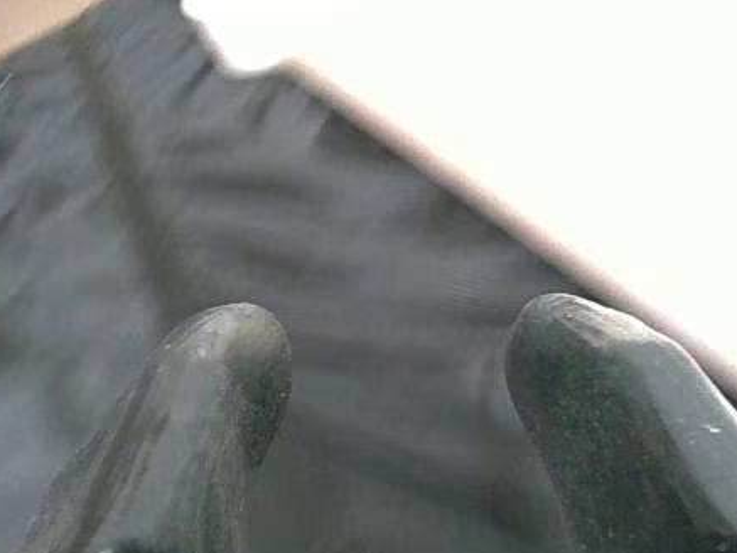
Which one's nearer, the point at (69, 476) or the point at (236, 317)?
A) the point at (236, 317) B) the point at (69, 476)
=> B
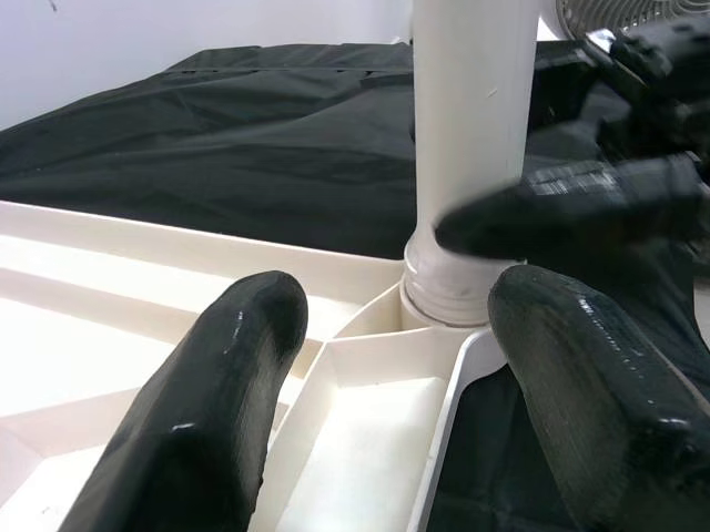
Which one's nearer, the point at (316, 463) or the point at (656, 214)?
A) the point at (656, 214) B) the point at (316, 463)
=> A
